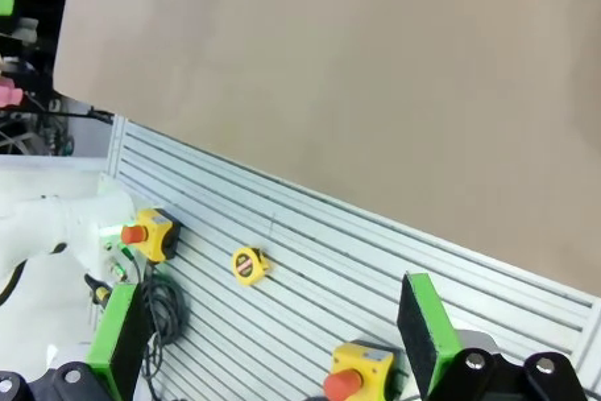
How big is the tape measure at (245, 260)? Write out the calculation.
Real span ≈ 6.1 cm
Edge pixels: (238, 249), (259, 280)
Span in the image = √((259 - 238)² + (280 - 249)²) = 37 px
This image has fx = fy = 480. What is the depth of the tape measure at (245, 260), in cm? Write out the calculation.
Depth = focal length × real span / span in the image = 480 × 6.1 / 37 = 79.1 cm
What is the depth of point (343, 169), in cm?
50.0
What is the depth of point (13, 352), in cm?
192.8
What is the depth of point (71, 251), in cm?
90.3
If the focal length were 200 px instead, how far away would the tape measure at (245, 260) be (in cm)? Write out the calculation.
Depth = focal length × real span / span in the image = 200 × 6.1 / 37 = 33.0 cm
